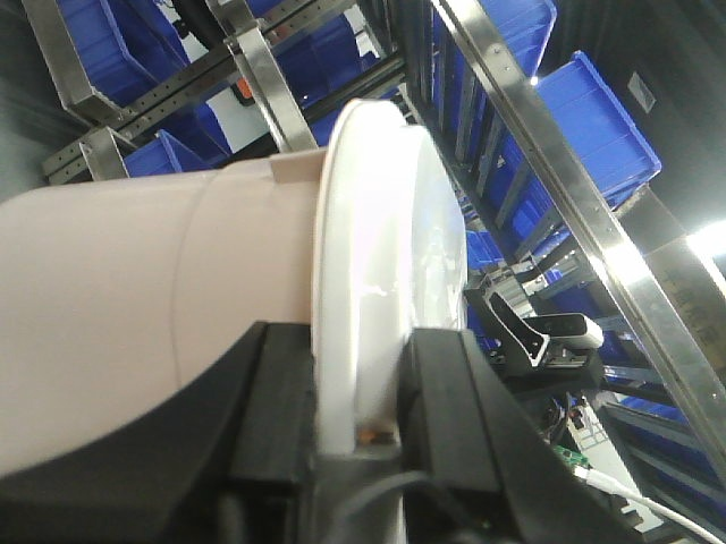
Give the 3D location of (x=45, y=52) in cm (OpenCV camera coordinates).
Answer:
(-85.2, -54.6, 158.1)

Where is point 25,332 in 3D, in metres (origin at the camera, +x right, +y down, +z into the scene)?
(-0.077, 0.020, 0.134)

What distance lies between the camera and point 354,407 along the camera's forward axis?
0.099 m

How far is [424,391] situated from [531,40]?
148.3 cm

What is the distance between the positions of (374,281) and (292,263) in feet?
0.099

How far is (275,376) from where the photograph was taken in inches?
3.58

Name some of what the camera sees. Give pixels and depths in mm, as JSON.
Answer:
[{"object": "pinkish tub wall", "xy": [137, 319], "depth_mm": 132}]

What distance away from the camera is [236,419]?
0.261ft

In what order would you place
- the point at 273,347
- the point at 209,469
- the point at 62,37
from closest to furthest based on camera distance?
1. the point at 209,469
2. the point at 273,347
3. the point at 62,37

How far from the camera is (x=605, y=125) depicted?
121.8cm

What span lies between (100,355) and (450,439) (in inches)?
3.53

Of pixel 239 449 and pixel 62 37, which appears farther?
pixel 62 37

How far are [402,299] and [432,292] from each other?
4.3cm

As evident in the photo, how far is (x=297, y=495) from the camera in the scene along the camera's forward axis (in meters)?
0.072

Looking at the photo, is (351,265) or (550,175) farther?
(550,175)

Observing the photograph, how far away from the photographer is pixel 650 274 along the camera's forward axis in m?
1.102

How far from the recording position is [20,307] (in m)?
0.135

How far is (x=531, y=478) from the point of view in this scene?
0.070 metres
